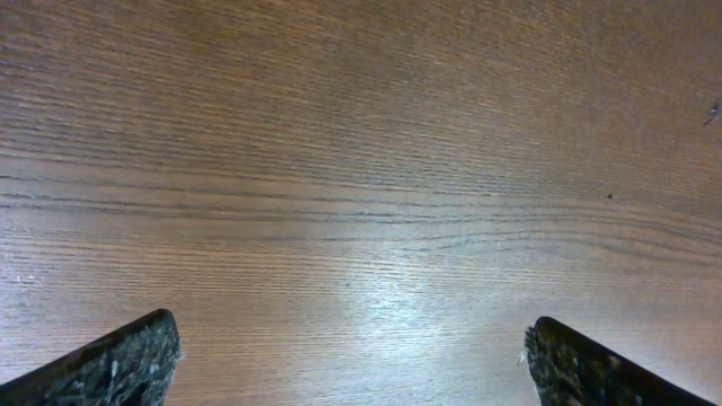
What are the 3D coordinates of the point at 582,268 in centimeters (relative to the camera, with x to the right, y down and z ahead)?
(14.9, 4.4, 24.5)

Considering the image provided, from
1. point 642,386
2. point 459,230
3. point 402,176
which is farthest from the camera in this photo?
point 459,230

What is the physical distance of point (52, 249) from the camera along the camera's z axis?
0.457 ft

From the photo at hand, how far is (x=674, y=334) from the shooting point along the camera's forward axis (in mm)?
331

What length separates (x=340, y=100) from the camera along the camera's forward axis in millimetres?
147

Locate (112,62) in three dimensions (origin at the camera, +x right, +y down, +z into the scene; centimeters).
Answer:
(-8.2, -4.6, 11.9)

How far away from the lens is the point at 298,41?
13.3cm

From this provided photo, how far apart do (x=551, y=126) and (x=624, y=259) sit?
138 millimetres

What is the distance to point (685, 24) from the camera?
18.2cm

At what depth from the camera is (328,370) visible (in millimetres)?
215

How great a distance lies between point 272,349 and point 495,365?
16.7 centimetres

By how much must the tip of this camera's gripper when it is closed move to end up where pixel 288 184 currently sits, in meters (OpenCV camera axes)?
(-0.030, -0.042, 0.061)

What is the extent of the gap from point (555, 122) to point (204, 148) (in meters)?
0.165

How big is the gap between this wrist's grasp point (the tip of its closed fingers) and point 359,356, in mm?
135

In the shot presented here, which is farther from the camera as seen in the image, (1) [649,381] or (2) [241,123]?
(2) [241,123]

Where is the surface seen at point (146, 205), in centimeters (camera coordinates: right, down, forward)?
(-8.4, 0.1, 14.3)

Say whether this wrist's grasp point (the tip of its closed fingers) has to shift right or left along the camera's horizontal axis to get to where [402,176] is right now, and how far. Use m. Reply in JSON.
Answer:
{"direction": "right", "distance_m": 0.020}

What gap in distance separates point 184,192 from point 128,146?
0.083 feet

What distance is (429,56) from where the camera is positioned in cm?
15.0

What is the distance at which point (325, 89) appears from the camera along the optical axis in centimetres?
14.3

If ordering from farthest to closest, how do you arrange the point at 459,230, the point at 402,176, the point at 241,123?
the point at 459,230
the point at 402,176
the point at 241,123

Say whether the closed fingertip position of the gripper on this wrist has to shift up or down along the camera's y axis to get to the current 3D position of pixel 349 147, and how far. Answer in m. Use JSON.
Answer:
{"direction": "up", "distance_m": 0.058}

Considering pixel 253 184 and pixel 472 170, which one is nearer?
pixel 253 184

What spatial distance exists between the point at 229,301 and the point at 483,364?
0.186 m

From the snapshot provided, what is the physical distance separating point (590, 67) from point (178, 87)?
0.183 m

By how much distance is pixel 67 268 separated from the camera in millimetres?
144

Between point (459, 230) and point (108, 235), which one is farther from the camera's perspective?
point (459, 230)
